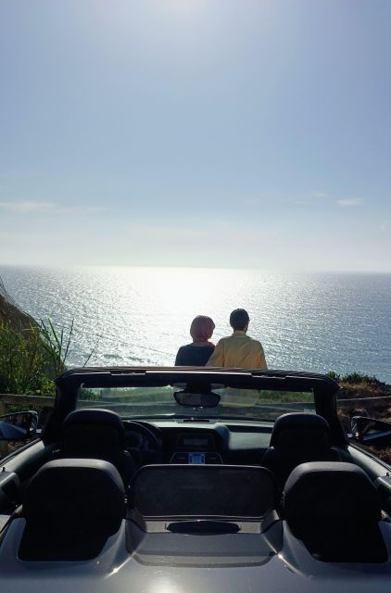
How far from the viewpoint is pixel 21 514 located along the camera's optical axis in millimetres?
2332

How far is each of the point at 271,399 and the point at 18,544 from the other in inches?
84.7

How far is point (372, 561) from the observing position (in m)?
2.10

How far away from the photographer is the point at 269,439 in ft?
13.6

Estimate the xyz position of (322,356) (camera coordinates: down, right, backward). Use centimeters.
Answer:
(586, 1248, -6512)

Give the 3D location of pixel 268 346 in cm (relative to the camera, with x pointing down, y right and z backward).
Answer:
(523, 753, -6881)

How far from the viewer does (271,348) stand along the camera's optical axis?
221 ft

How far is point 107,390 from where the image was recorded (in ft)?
12.5

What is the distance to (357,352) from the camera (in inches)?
2778

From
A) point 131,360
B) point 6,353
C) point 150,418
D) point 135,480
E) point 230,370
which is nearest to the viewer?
point 135,480

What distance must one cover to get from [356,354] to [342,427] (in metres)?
67.4

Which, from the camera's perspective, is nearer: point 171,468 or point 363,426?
point 171,468

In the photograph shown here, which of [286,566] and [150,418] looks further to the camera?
[150,418]

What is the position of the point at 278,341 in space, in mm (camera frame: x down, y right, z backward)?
(4940, 9115, -73062)

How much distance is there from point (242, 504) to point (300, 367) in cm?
5617

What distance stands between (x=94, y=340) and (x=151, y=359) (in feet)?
26.8

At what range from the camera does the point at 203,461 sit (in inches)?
155

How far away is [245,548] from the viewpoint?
2158mm

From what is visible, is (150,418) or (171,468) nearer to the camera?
(171,468)

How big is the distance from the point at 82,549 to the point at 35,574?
0.66ft

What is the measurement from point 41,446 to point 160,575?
1891mm

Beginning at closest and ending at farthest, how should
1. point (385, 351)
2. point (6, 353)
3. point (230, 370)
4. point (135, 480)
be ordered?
point (135, 480), point (230, 370), point (6, 353), point (385, 351)

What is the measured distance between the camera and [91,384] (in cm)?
333
